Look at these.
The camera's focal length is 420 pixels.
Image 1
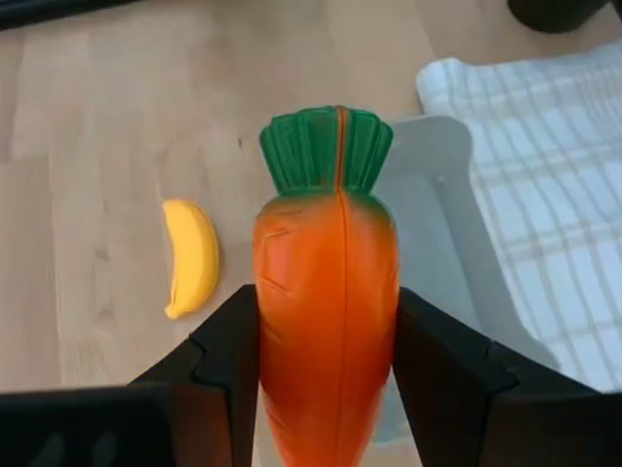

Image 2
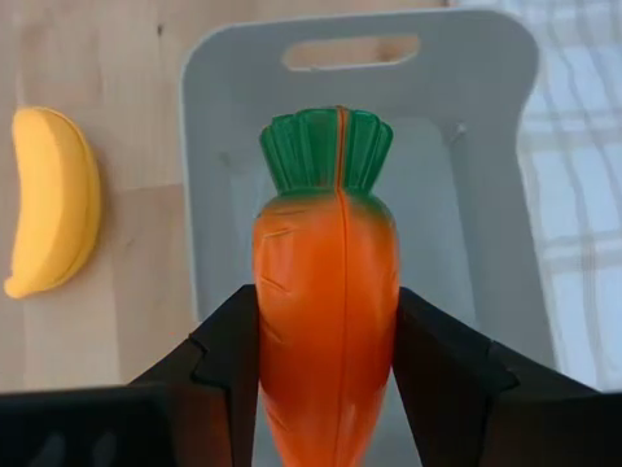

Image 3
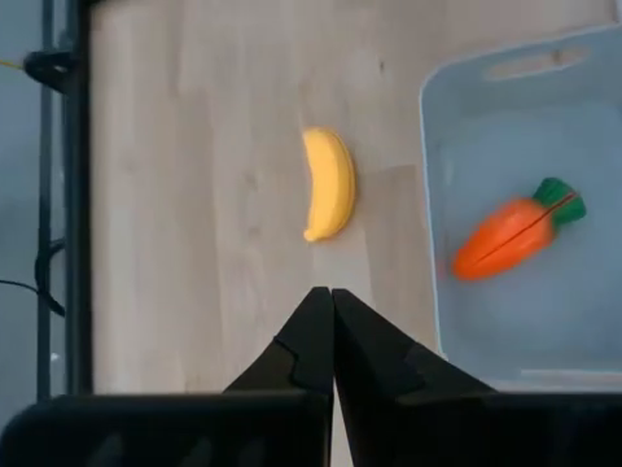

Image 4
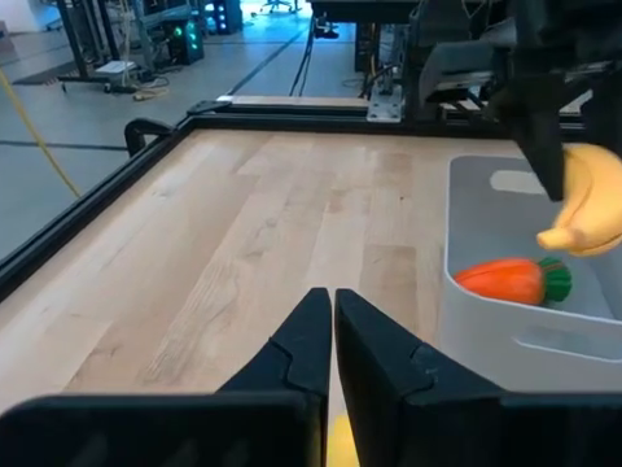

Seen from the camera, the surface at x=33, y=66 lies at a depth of 4114 millimeters.
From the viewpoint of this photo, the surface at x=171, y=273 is 375 millimeters away.
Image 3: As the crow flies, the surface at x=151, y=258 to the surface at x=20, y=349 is 1548 millimeters.
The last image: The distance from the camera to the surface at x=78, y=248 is 412 millimeters.
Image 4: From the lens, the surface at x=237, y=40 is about 5231 millimeters away.
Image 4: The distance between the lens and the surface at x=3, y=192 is 2185 millimeters.
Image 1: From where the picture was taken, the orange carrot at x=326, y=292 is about 85 millimeters away.
